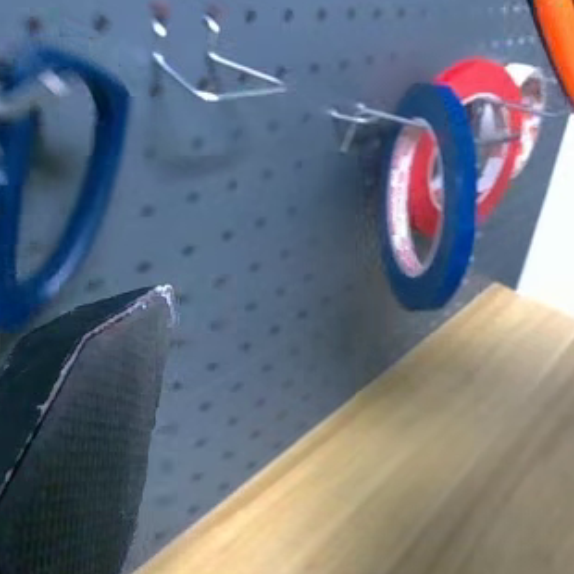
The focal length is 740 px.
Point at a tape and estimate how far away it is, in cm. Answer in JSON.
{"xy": [436, 271], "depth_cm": 35.0}
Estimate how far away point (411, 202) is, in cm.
39.6
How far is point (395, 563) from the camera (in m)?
0.406
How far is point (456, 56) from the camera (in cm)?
43.8
